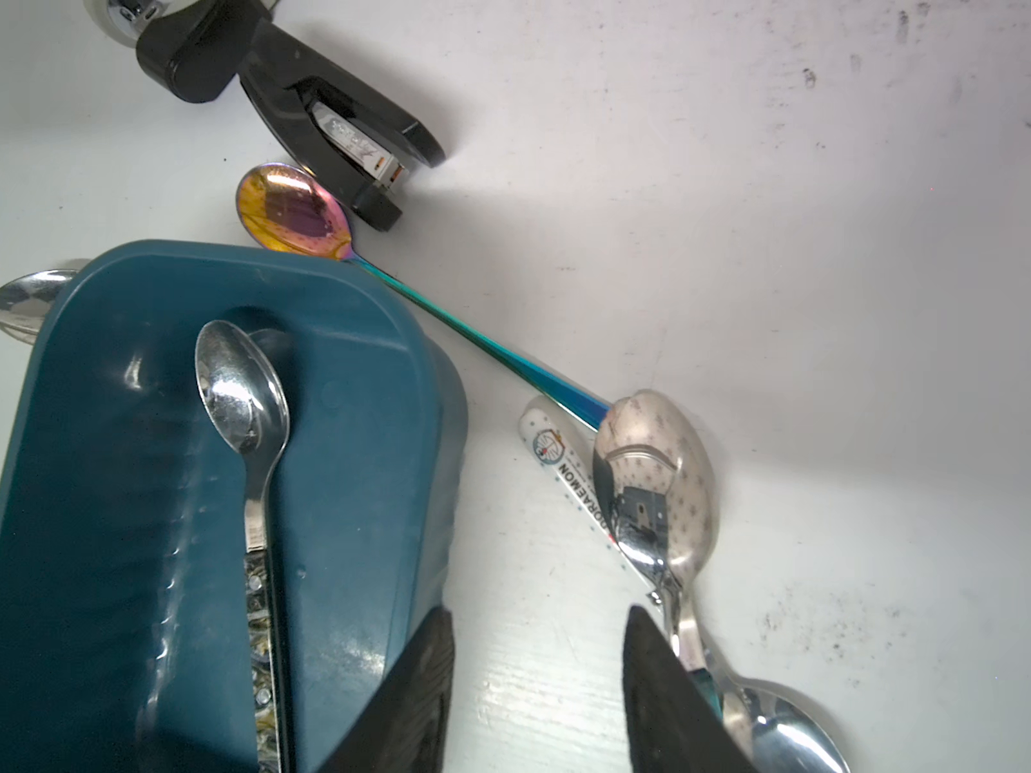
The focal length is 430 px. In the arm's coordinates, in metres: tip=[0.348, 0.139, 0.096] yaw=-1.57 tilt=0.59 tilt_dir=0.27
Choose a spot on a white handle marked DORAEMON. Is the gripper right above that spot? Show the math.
White handle marked DORAEMON: at (566, 469)
Spot straight below the gripper: (562, 537)
Offset right in the image ≈ 0.002 m
Offset up in the image ≈ 0.027 m
Image right, in the arm's axes = (cos(yaw), sin(yaw)) = (cos(-1.57), sin(-1.57)) = (0.001, -1.000)
Image up, in the arm's axes = (-sin(yaw), cos(yaw)) = (1.000, 0.001)
Move = offset right × image right + offset up × image up = 0.002 × (0.001, -1.000) + 0.027 × (1.000, 0.001) = (0.027, -0.002) m
Goal = tip + move = (0.348, 0.139) + (0.027, -0.002) = (0.375, 0.137) m
Distance to move = √(0.027² + (-0.002)²) = 0.027 m
Lined up (within 0.02 m)? 0.027 ≥ 0.02, so no
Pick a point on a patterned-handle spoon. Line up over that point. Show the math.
Patterned-handle spoon: at (248, 415)
Spot straight below the gripper: (562, 537)
Offset right in the image ≈ -0.141 m
Offset up in the image ≈ 0.047 m
Image right, in the arm's axes = (cos(yaw), sin(yaw)) = (cos(-1.57), sin(-1.57)) = (0.001, -1.000)
Image up, in the arm's axes = (-sin(yaw), cos(yaw)) = (1.000, 0.001)
Move = offset right × image right + offset up × image up = -0.141 × (0.001, -1.000) + 0.047 × (1.000, 0.001) = (0.047, 0.141) m
Goal = tip + move = (0.348, 0.139) + (0.047, 0.141) = (0.395, 0.280) m
Distance to move = √(0.047² + 0.141²) = 0.149 m
Lined up before the move (within 0.02 m)? 0.149 ≥ 0.02, so no
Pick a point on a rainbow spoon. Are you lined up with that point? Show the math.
Rainbow spoon: at (293, 210)
Spot straight below the gripper: (562, 537)
Offset right in the image ≈ -0.124 m
Offset up in the image ≈ 0.136 m
Image right, in the arm's axes = (cos(yaw), sin(yaw)) = (cos(-1.57), sin(-1.57)) = (0.001, -1.000)
Image up, in the arm's axes = (-sin(yaw), cos(yaw)) = (1.000, 0.001)
Move = offset right × image right + offset up × image up = -0.124 × (0.001, -1.000) + 0.136 × (1.000, 0.001) = (0.136, 0.124) m
Goal = tip + move = (0.348, 0.139) + (0.136, 0.124) = (0.484, 0.263) m
Distance to move = √(0.136² + 0.124²) = 0.184 m
Lined up (within 0.02 m)? 0.184 ≥ 0.02, so no
